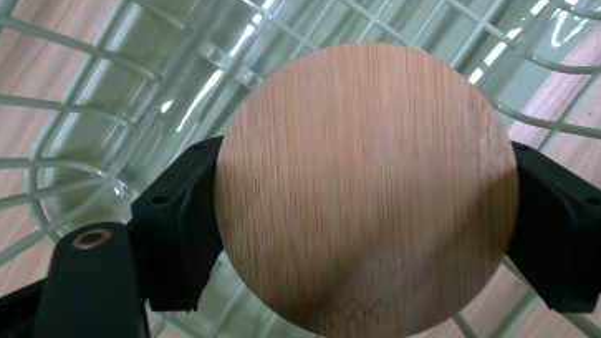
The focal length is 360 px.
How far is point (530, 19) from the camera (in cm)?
20.3
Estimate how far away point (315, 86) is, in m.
0.070
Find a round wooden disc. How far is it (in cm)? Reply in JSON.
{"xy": [366, 184], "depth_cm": 7.0}
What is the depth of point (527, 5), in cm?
20.1
